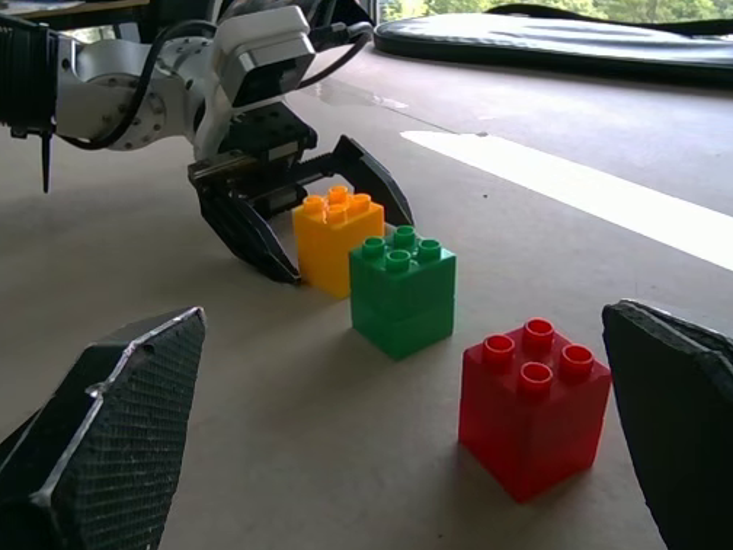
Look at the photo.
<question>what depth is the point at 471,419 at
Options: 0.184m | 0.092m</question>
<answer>0.184m</answer>
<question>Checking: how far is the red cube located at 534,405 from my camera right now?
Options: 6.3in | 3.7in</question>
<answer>6.3in</answer>
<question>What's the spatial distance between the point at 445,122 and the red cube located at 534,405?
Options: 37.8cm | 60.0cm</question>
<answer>37.8cm</answer>
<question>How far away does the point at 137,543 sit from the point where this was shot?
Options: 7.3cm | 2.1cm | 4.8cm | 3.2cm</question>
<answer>7.3cm</answer>
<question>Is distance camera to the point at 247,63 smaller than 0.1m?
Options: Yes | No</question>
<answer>No</answer>
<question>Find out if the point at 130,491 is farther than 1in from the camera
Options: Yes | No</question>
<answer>Yes</answer>
